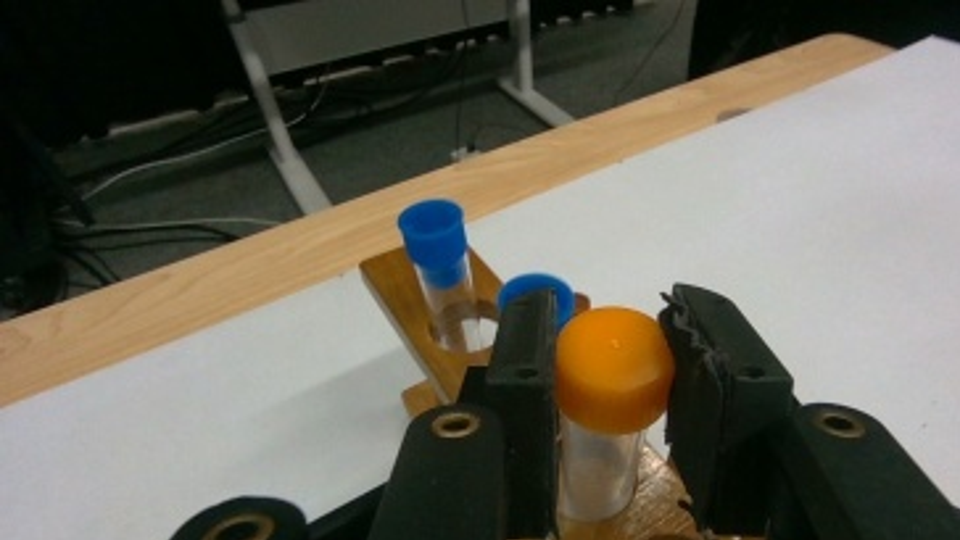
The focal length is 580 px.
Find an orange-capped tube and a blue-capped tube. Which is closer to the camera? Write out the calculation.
Orange-capped tube: pixel (615, 367), depth ≈ 8.5 cm
Blue-capped tube: pixel (433, 227), depth ≈ 14.3 cm
Comparison: 8.5 < 14.3
Answer: orange-capped tube
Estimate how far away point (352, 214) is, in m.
0.39
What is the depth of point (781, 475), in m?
0.07
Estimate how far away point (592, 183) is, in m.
0.38
